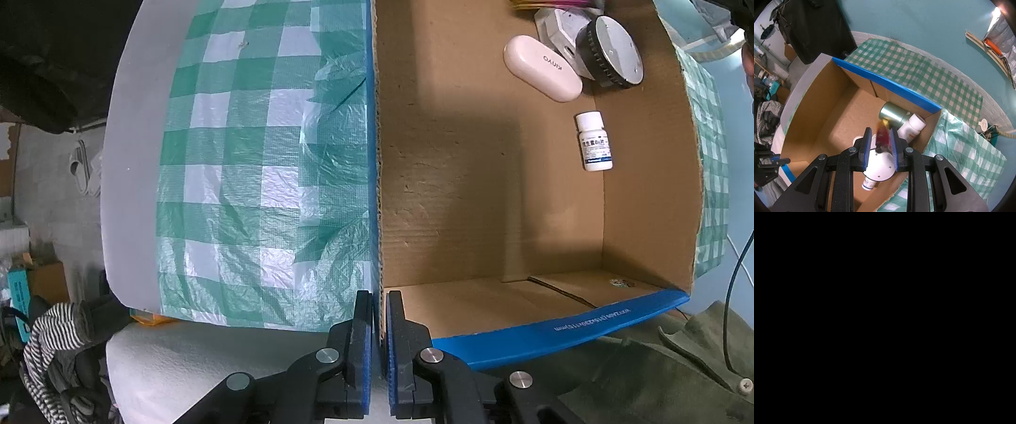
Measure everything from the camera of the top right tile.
(1) which one closer to camera, the can at (x=893, y=115) or the surface at (x=861, y=145)?
Solution: The surface at (x=861, y=145).
(2) How far is the box at (x=885, y=82) from me, looking through this camera?
Solution: 0.148 metres.
(3) Distance of the surface at (x=811, y=53) from the lens?
Solution: 0.696 metres.
(4) Estimate the camera's range to the surface at (x=933, y=127).
Solution: 0.116 metres.
(5) Depth reading at the surface at (x=934, y=46)?
Solution: 0.524 metres.
